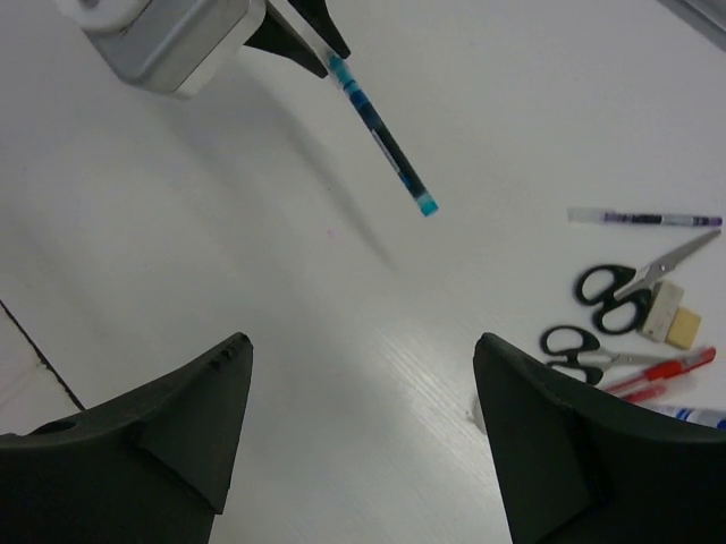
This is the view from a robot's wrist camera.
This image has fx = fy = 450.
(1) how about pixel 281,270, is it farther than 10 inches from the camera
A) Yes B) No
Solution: A) Yes
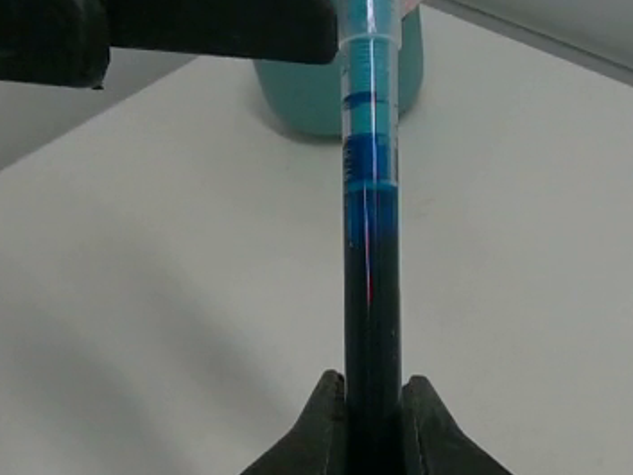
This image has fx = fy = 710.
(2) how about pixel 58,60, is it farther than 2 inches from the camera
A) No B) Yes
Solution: B) Yes
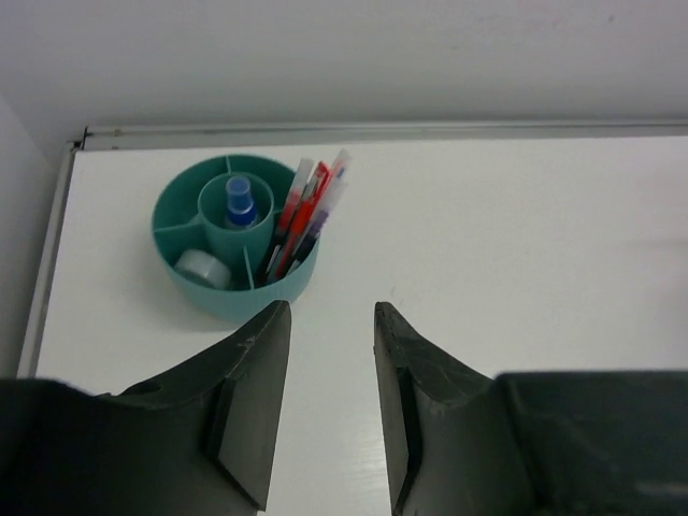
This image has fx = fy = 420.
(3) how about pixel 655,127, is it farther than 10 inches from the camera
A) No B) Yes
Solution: B) Yes
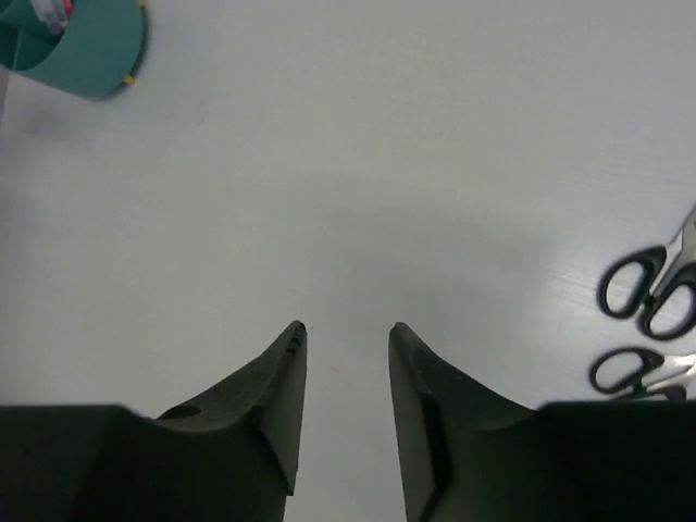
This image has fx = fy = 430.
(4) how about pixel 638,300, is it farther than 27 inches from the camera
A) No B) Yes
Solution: A) No
